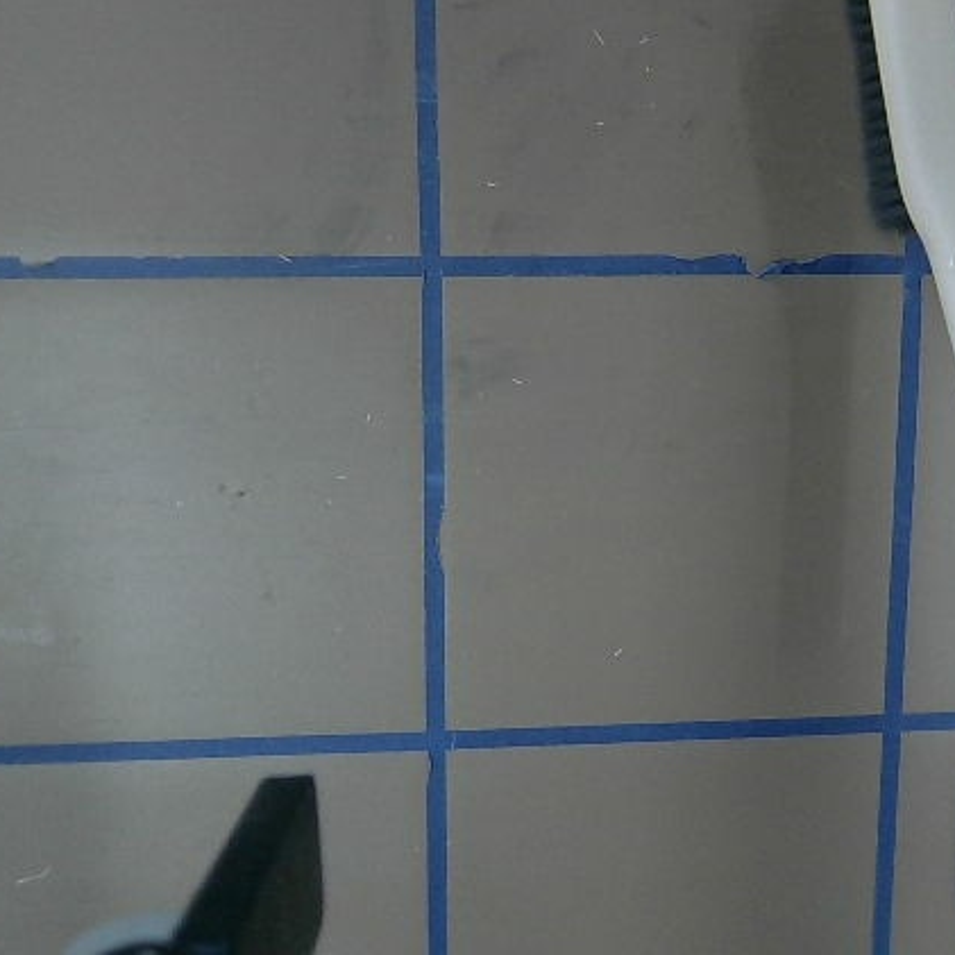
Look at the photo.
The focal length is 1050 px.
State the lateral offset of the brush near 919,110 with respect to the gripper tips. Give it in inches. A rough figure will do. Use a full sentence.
Measured left/right from the fingertips, the brush near 919,110 sits 6 in to the right.
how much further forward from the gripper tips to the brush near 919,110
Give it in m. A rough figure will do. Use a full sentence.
Looking down the gripper's axis, the fingertips are behind the brush near 919,110 by 0.32 m.
